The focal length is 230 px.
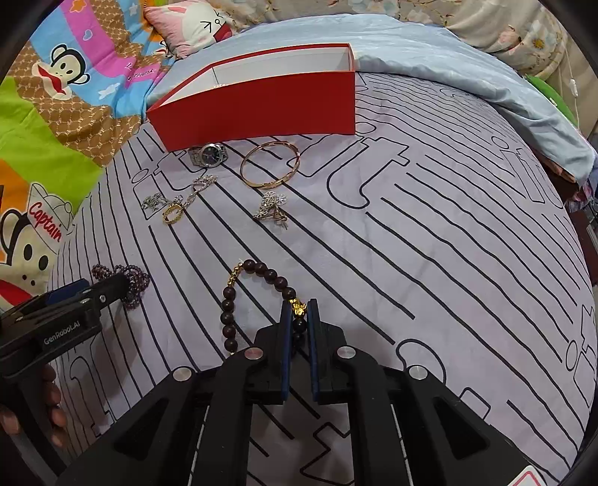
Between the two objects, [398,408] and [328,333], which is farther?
[328,333]

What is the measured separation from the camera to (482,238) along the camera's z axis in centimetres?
12.9

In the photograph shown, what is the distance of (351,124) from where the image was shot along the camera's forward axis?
0.19m

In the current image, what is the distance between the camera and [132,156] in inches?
10.45

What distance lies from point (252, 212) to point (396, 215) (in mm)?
104

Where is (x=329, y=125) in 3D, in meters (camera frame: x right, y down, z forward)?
(0.028, -0.119, 0.195)

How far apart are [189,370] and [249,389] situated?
2.0 centimetres

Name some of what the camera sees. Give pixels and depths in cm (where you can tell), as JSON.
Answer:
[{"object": "striped bedsheet", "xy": [449, 243], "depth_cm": 13.1}, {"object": "dark bead bracelet", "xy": [239, 295]}]

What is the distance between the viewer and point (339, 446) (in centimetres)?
8.7

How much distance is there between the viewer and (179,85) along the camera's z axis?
0.23m

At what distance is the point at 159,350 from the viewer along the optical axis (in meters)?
0.12

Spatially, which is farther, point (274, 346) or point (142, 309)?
point (142, 309)

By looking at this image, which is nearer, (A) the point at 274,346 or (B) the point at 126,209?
(A) the point at 274,346

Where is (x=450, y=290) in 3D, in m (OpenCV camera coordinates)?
(0.092, 0.024, 0.118)

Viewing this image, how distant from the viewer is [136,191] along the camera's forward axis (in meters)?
0.21

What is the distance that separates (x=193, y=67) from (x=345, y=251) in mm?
594

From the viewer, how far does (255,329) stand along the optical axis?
12.7 centimetres

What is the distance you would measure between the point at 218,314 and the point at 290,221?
3.12 inches
